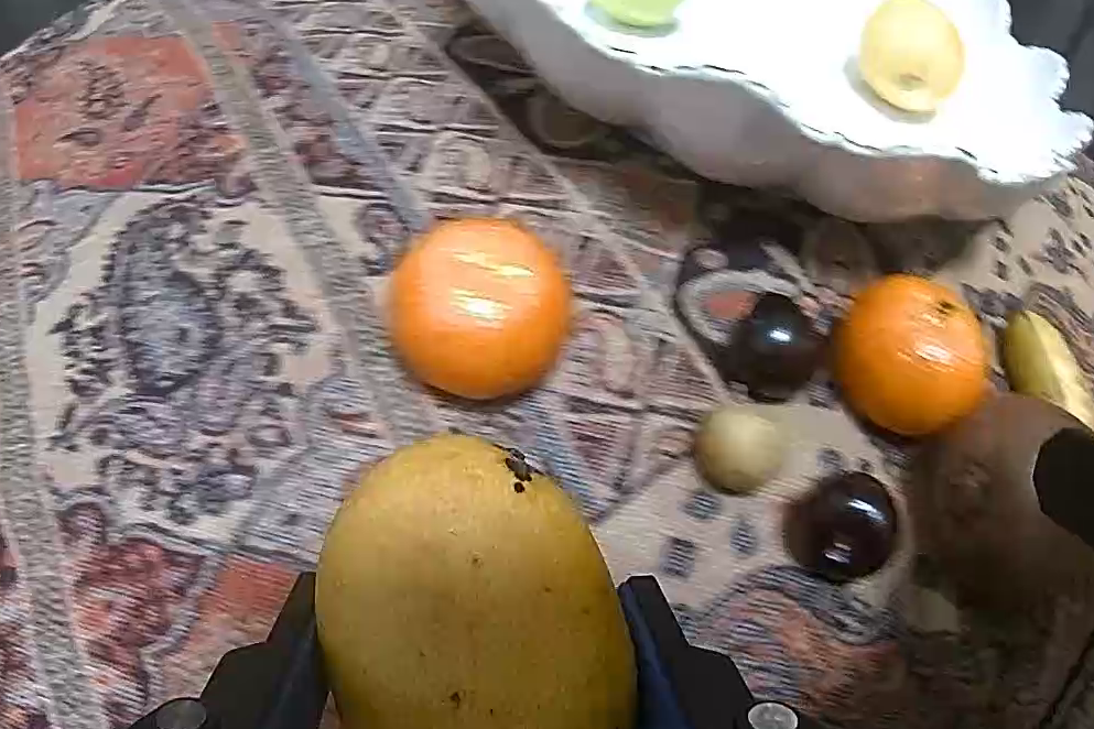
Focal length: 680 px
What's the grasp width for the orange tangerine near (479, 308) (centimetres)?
4.3 centimeters
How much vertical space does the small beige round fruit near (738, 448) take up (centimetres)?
1.7 centimeters
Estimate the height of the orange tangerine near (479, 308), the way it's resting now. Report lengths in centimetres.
3.2 centimeters
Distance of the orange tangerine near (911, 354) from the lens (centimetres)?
15.1 centimeters
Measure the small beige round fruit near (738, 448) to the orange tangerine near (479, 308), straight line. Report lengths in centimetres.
6.9 centimeters
